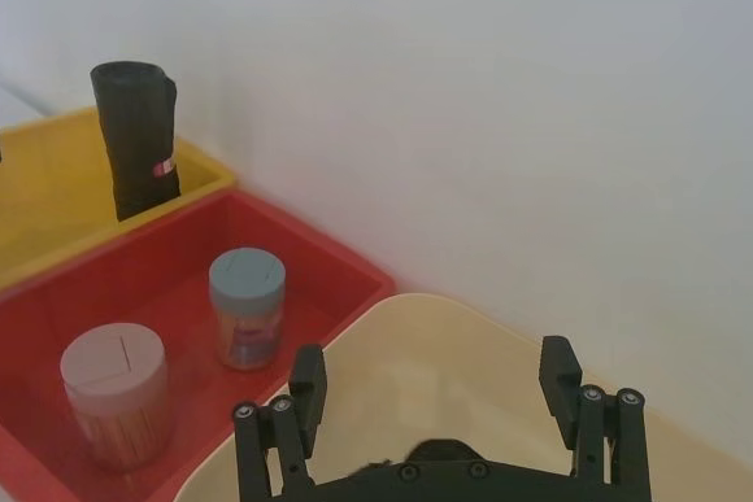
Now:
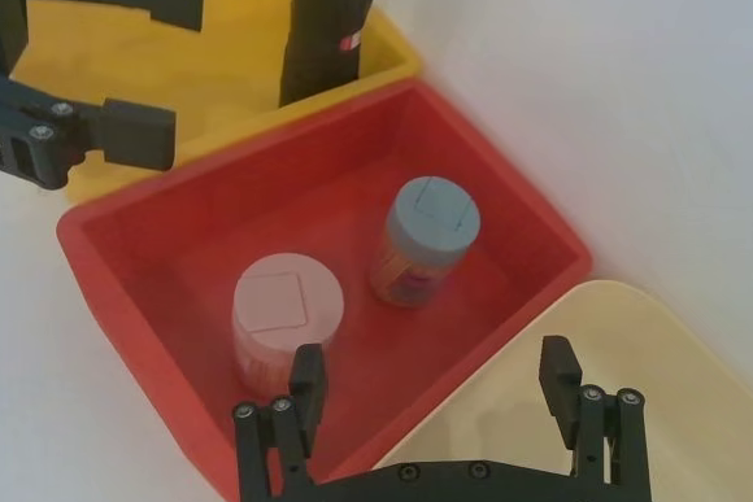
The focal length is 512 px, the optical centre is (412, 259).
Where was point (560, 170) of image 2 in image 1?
[357, 225]
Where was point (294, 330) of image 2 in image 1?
[119, 377]
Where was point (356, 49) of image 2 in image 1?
[171, 174]
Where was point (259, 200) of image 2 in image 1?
[104, 309]
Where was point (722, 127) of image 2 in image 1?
[435, 154]
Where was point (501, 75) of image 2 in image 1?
[293, 168]
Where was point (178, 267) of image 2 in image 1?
[31, 383]
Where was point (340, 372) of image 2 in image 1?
[198, 436]
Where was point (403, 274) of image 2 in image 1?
[235, 332]
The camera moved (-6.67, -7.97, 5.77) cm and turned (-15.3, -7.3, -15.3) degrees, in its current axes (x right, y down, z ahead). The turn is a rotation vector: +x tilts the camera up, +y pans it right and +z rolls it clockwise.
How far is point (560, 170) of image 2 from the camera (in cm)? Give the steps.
Match in image 1: (357, 225)
Lens distortion: small
Corrected for the turn = (357, 225) rotated by (15.3, 7.3, 15.3) degrees = (451, 78)
Disparity in x = 451 - 560 = -109 px
Pixels from centre = 451 - 412 = 39 px
Depth = (focal length × move right - pixels from centre × move ahead) / disparity = (512 × (-6.67) - 39 × 5.77) / (-109) = (-3415.04 - 225.03) / (-109) = -3640.07 / (-109) = 33.4 cm
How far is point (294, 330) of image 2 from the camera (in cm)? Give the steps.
Match in image 1: (119, 377)
Lens distortion: small
Corrected for the turn = (119, 377) rotated by (15.3, 7.3, 15.3) degrees = (200, 169)
Disparity in y = 169 - 330 = -161 px
Pixels from centre = 169 - 259 = -90 px
Depth = (focal length × move down - pixels from centre × move ahead) / disparity = (512 × (-7.97) - (-90) × 5.77) / (-161) = (-4080.64 - (-519.3)) / (-161) = -3561.34 / (-161) = 22.1 cm
